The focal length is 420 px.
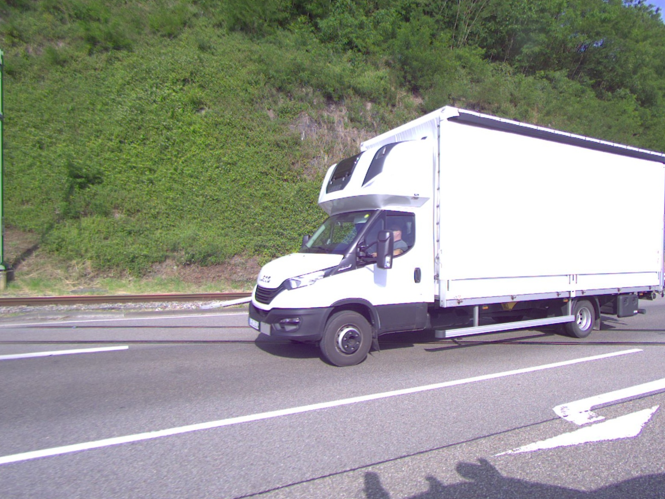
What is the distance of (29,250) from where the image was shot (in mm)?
16853

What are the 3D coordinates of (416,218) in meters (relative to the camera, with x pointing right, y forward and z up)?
(1.30, 6.41, 0.45)

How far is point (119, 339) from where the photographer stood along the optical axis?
7.74 metres

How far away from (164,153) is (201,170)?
2.09 m

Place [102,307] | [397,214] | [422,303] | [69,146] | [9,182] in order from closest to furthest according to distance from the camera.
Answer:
[422,303] < [397,214] < [102,307] < [9,182] < [69,146]

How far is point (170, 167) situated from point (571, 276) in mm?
19827

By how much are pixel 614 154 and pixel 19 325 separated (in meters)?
12.4

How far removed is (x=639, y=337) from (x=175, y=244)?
16.1 m

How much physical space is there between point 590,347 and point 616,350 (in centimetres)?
39

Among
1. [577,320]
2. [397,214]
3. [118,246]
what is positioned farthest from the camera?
[118,246]

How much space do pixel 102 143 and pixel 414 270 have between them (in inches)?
831

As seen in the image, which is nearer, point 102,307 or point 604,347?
point 604,347

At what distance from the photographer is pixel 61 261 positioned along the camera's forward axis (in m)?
16.5

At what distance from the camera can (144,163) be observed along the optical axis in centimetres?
2186

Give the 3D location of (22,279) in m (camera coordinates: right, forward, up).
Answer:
(-10.75, 15.55, -1.02)

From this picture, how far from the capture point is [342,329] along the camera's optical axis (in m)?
6.03

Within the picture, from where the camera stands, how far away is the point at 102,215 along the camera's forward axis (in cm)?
1886

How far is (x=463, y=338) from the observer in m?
7.70

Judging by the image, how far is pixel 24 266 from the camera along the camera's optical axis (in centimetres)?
1606

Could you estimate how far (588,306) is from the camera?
25.8 feet

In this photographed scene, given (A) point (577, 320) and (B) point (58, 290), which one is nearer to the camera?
(A) point (577, 320)

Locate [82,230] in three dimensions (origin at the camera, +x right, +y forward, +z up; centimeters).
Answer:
(-1005, 1785, 72)

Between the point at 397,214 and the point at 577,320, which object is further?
the point at 577,320
